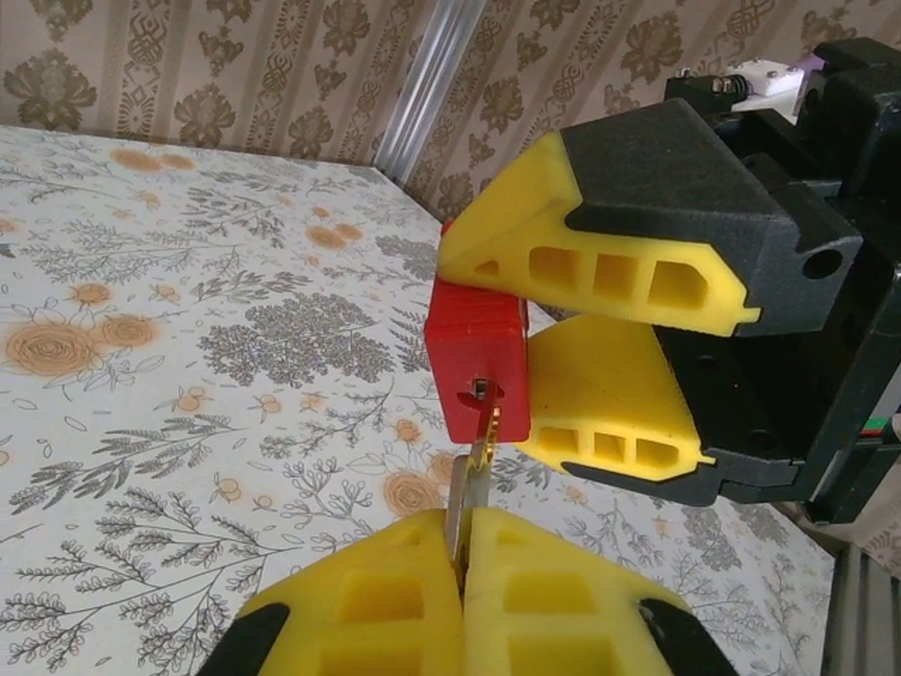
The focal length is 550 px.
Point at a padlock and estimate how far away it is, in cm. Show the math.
Pixel: (477, 359)
Endpoints: (430, 360), (527, 360)
Size in pixels = 527 − 430 = 97 px
True size ≈ 2.1 cm
Distance = focal length × true size / size in pixels = 550 × 2.1 / 97 = 11.9 cm
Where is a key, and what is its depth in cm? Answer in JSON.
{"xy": [468, 486], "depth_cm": 8.9}
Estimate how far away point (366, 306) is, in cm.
48.2
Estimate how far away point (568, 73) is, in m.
0.650
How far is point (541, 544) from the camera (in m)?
0.078
